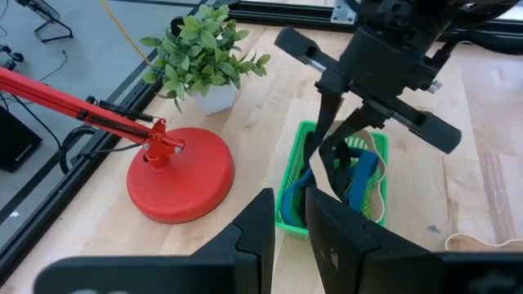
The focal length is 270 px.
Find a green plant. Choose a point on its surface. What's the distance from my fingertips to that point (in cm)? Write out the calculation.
Where the fingertips would meet: at (288, 196), depth ≈ 11.0 cm
Green plant: at (198, 64), depth ≈ 34.7 cm
Ahead = object depth - fingertip depth = 34.7 - 11.0 = 23.7 cm
Right of the fingertips ≈ -9.5 cm
Down from the fingertips ≈ -13.2 cm
Distance = sqrt(ahead^2 + right^2 + down^2) = sqrt(23.7^2 + (-9.5)^2 + (-13.2)^2) = 28.7 cm
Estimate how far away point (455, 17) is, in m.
0.201
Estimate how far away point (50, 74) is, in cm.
206.2
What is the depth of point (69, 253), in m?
0.323
